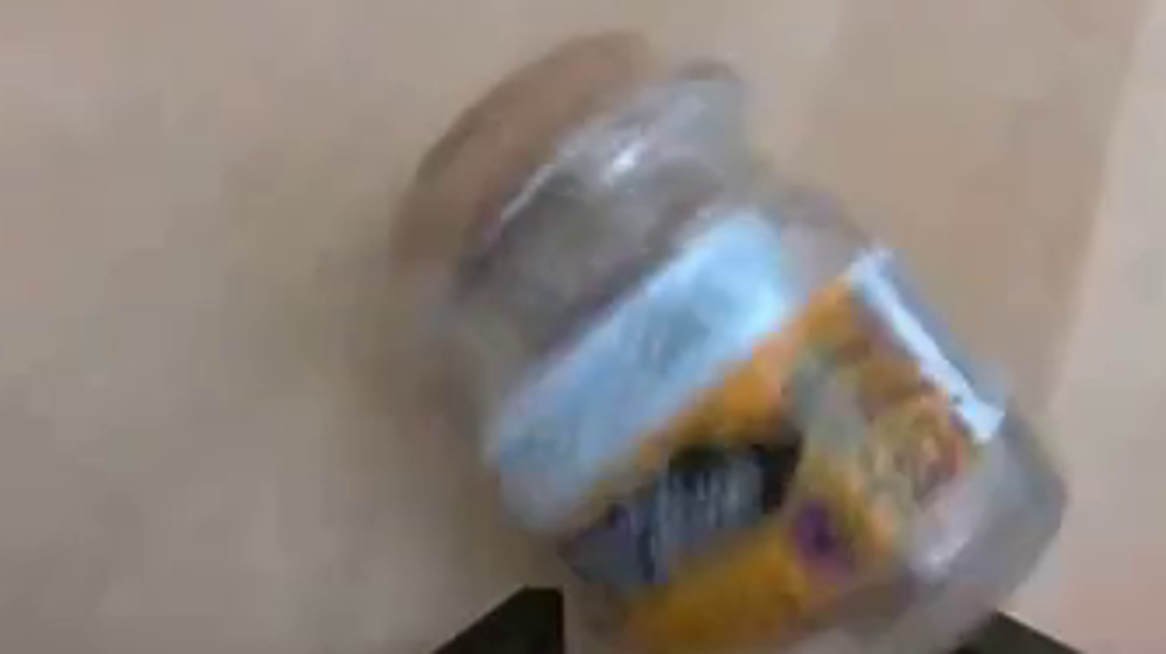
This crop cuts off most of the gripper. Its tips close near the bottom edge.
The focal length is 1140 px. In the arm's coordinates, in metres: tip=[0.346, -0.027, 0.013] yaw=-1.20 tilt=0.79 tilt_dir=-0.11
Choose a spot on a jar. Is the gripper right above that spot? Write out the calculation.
Jar: at (726, 512)
Going straight down, the gripper lands at: (728, 627)
Error right in the picture ≈ -0.009 m
Error up in the picture ≈ 0.007 m
Picture right, in the arm's axes = (cos(yaw), sin(yaw)) = (cos(-1.20), sin(-1.20)) = (0.362, -0.932)
Picture up, in the arm's axes = (-sin(yaw), cos(yaw)) = (0.932, 0.362)
Move = error right × picture right + error up × picture up = -0.009 × (0.362, -0.932) + 0.007 × (0.932, 0.362) = (0.003, 0.011) m
New position = tip + move = (0.346, -0.027) + (0.003, 0.011) = (0.349, -0.016) m
Length of the move = √(0.003² + 0.011²) = 0.011 m
Lined up (within 0.02 m)? 0.011 < 0.02, so yes
